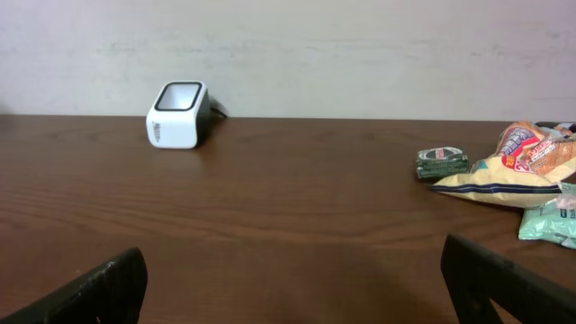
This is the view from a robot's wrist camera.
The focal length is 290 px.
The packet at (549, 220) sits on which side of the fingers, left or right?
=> right
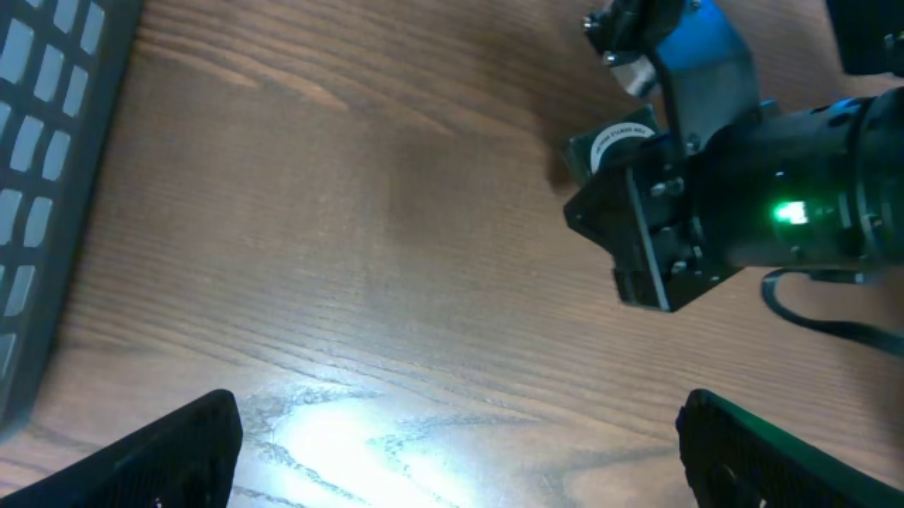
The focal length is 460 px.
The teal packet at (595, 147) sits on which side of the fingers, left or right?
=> right
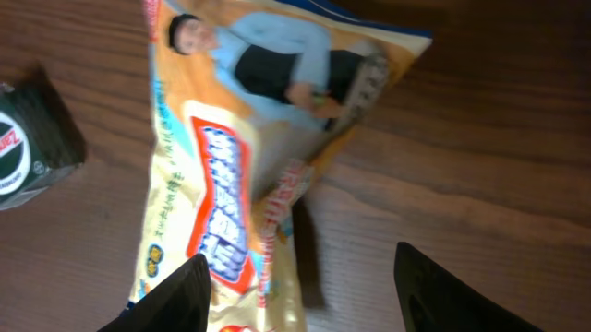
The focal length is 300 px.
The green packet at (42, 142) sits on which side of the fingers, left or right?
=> left
